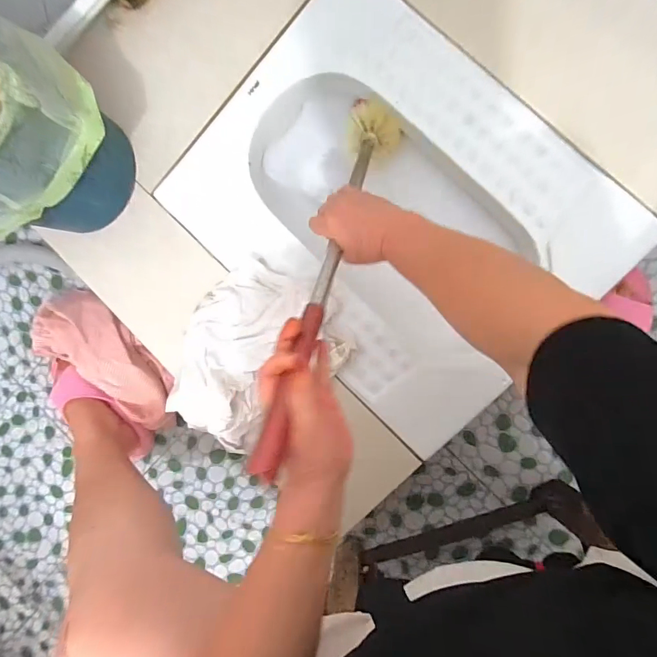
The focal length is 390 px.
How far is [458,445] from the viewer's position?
66.3 cm

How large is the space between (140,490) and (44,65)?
52.9 cm

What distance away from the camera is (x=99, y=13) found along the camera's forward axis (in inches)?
22.56

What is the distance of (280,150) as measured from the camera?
0.65m

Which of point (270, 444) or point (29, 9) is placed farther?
point (29, 9)

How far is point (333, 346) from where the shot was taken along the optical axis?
55.2 cm

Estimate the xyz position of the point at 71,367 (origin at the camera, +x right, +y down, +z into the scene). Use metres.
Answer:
(-0.460, 0.070, 0.696)

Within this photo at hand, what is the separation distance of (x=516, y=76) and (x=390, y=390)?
48.1 cm

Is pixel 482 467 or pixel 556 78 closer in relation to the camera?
pixel 556 78

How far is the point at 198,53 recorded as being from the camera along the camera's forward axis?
661 mm

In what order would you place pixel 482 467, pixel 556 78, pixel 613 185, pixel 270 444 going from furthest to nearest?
pixel 482 467 > pixel 556 78 > pixel 613 185 > pixel 270 444

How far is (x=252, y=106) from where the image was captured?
572mm

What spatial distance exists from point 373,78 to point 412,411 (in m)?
0.47

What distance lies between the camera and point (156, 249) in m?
0.60

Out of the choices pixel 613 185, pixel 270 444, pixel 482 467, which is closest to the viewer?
pixel 270 444

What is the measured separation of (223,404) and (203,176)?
0.35 meters

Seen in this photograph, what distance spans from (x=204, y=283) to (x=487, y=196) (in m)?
0.42

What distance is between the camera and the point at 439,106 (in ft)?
1.73

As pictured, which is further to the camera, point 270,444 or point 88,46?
point 88,46

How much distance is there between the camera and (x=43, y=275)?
76.0cm

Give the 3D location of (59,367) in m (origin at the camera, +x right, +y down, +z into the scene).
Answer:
(-0.506, 0.073, 0.732)

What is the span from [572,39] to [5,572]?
1334mm

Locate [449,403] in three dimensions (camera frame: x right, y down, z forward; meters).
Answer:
(0.166, 0.102, 0.534)
